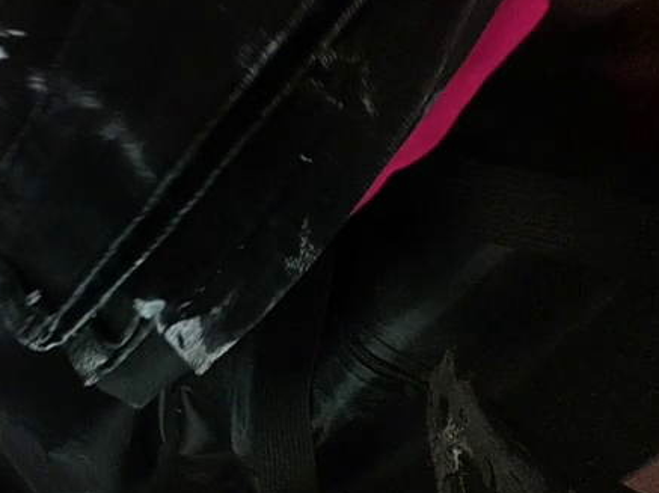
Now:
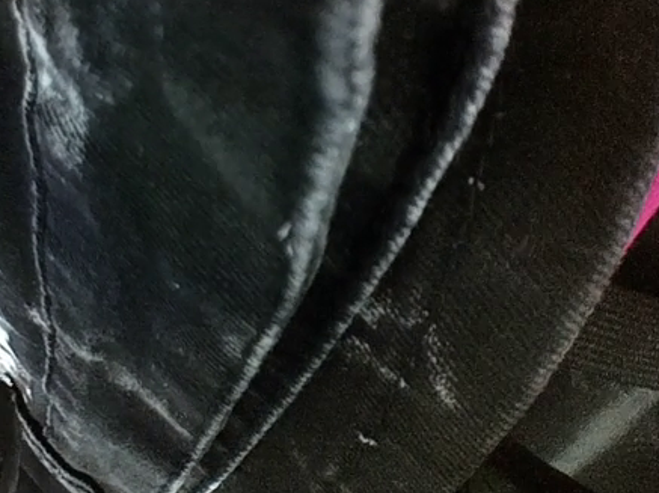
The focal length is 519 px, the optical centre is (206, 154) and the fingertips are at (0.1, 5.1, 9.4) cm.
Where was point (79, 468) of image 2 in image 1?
[7, 251]
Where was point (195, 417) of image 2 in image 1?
[173, 148]
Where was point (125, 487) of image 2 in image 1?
[57, 260]
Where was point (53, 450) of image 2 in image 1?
out of view
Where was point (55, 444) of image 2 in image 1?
out of view
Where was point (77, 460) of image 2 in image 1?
[8, 242]
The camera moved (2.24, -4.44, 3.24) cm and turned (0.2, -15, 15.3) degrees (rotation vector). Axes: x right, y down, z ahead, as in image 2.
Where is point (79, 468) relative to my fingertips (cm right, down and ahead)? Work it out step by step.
Same point in image 1: (7, 251)
Lens distortion: too large to triangulate
Depth ≈ 12.0 cm
Right of the camera ≈ -3.5 cm
Down from the camera ≈ 8.5 cm
Offset = (right, down, depth) - fingertips = (-3.5, 8.5, 12.0) - (0.1, 5.1, 9.4) = (-3.6, 3.4, 2.6) cm
Between the fingers? no
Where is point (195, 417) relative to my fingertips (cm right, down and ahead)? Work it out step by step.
Same point in image 1: (173, 148)
Lens distortion: too large to triangulate
Depth ≈ 7.5 cm
Right of the camera ≈ -0.2 cm
Down from the camera ≈ 4.2 cm
Offset = (right, down, depth) - fingertips = (-0.2, 4.2, 7.5) - (0.1, 5.1, 9.4) = (-0.3, -0.9, -1.9) cm
Between the fingers? maybe
